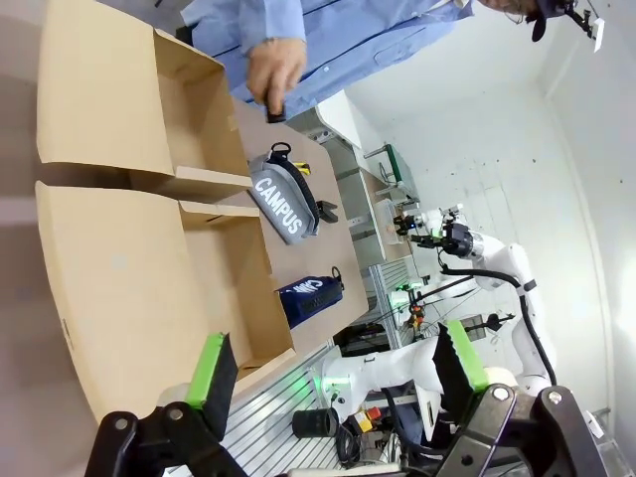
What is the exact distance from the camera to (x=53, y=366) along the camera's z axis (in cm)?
28.4

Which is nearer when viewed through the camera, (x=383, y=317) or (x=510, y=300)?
(x=383, y=317)

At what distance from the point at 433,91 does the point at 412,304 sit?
7.085ft

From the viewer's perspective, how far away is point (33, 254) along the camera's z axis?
295 mm

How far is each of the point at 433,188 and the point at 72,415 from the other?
11.588 feet

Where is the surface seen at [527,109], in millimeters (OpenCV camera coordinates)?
(2119, -1357, 3054)

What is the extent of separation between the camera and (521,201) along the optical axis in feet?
10.046

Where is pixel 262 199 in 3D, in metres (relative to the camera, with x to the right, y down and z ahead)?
(-0.115, -0.093, 0.744)

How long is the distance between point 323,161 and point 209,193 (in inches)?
27.79

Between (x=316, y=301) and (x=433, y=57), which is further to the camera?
(x=433, y=57)

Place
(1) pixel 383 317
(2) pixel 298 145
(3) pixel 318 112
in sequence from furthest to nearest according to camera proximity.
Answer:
(1) pixel 383 317 → (3) pixel 318 112 → (2) pixel 298 145

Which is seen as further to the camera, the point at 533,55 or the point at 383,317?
the point at 533,55

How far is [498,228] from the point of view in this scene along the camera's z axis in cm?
314.8

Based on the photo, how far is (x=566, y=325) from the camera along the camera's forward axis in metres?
2.755

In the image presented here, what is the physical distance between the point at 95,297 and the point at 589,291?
367.1 cm

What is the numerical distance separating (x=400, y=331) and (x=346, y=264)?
1.135 meters

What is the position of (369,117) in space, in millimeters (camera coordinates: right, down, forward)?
(511, -1257, 3430)

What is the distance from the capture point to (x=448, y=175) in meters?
3.378

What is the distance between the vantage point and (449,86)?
305.7 centimetres

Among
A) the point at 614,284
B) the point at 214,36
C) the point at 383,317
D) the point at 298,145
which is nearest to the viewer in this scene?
the point at 214,36

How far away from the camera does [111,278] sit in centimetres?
27.8

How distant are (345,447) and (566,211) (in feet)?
10.076

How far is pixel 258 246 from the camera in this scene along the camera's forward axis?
58.1 centimetres
